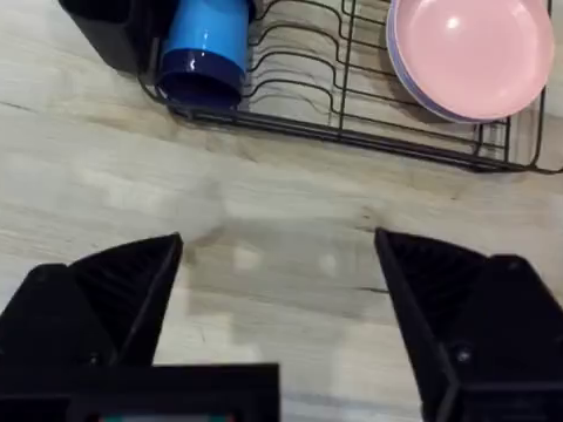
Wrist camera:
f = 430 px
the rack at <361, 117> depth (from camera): 45 cm.
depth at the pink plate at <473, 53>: 44 cm.
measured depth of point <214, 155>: 43 cm.
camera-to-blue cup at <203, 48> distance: 34 cm.
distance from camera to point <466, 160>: 43 cm.
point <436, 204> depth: 46 cm.
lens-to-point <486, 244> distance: 47 cm.
